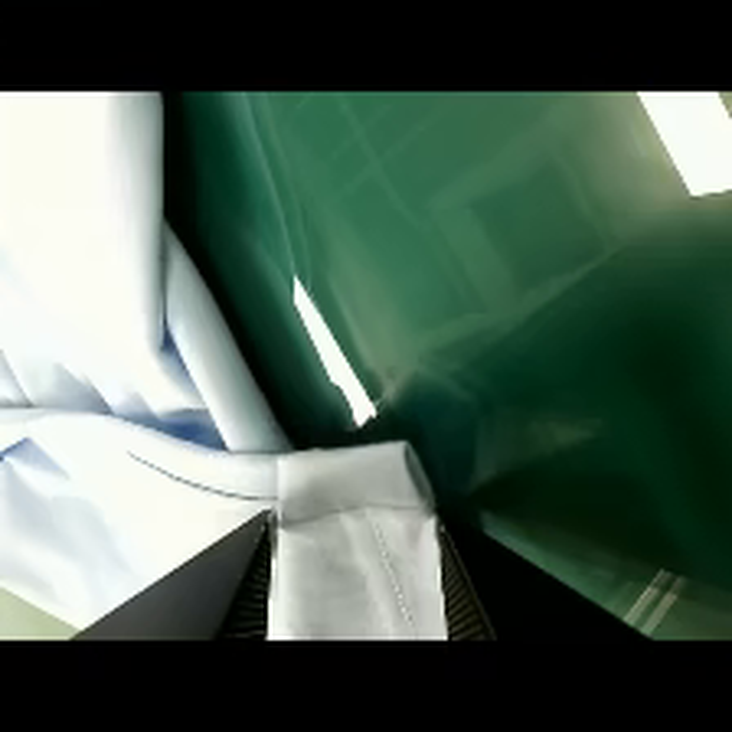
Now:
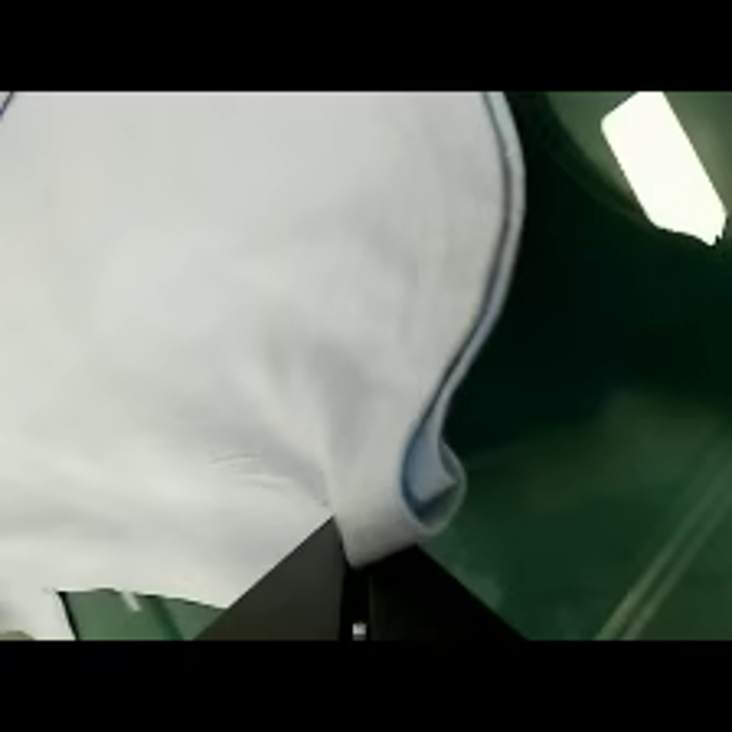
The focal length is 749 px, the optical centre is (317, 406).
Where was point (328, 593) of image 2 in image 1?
on the gripper
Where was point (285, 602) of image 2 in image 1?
on the gripper
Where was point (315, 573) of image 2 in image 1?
on the gripper
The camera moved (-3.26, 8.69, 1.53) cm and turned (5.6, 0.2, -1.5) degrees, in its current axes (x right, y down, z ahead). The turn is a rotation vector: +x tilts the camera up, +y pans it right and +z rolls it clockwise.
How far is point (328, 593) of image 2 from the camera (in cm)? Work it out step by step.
Same point in image 1: it moves with the camera, so can't triangulate
Estimated depth ≈ 12.3 cm
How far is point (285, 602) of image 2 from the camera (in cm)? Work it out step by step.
Same point in image 1: it moves with the camera, so can't triangulate
Estimated depth ≈ 11.8 cm
